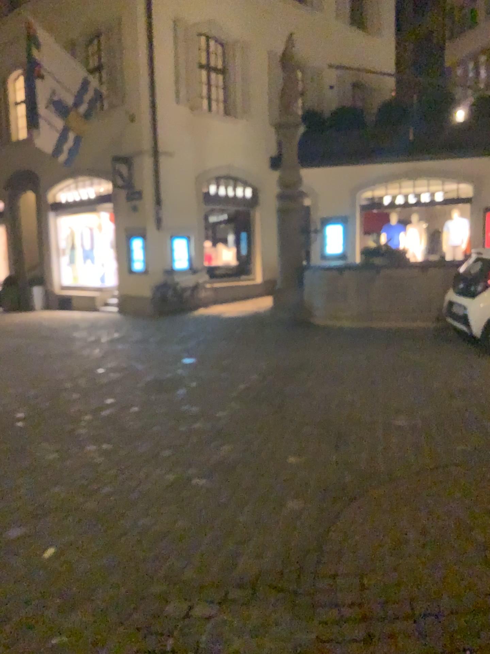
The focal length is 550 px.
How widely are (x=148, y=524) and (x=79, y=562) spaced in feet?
1.48

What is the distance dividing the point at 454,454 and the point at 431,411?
39.7 inches

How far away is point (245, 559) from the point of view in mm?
2729

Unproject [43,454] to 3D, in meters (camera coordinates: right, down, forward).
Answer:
(-1.51, 1.01, 4.15)

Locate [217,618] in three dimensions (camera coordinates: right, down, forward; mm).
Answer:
(-113, 1251, 2316)

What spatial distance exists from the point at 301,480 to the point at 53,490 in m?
1.60

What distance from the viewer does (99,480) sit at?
366cm

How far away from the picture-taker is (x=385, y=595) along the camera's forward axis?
2.43 m

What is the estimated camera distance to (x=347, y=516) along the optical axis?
3.12 metres

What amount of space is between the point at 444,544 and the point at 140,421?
281 centimetres

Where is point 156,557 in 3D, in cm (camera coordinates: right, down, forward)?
(-44, 119, 276)

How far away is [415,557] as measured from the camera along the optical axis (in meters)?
2.69

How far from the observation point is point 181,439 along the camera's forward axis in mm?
4387

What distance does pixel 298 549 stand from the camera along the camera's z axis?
281 centimetres

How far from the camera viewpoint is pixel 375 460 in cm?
391

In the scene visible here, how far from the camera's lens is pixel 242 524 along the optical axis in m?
3.07
